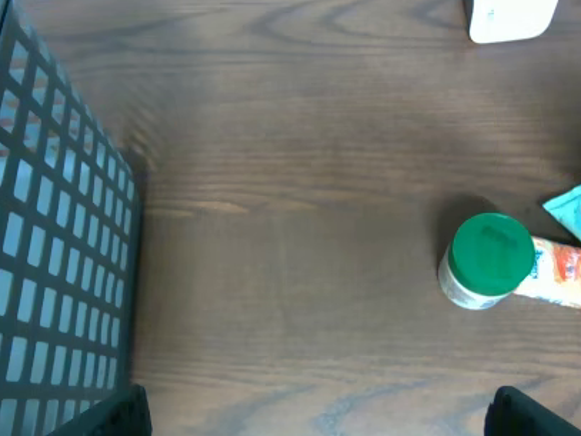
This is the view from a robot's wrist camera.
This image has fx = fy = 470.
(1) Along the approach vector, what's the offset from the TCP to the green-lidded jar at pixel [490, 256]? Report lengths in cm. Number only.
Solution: 25.7
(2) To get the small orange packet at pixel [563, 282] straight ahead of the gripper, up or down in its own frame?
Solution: down
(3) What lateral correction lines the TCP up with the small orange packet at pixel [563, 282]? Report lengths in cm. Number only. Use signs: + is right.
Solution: 23.3
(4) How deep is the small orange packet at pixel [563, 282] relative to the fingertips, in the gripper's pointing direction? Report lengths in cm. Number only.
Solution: 30.4
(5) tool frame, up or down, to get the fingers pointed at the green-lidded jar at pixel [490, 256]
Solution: down
